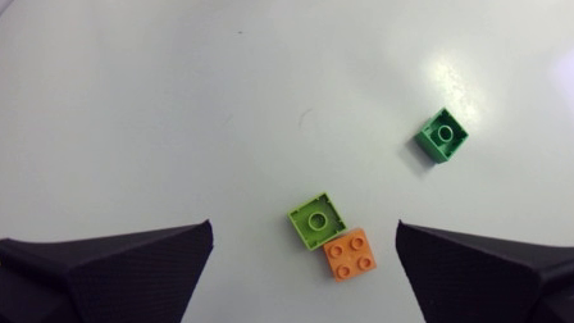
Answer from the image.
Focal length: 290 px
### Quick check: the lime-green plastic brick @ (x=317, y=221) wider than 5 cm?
no

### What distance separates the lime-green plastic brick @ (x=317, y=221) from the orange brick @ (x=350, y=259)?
3.7 cm

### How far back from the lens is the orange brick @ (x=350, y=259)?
19.6 cm

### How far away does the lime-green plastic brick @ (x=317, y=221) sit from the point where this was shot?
20.4 cm

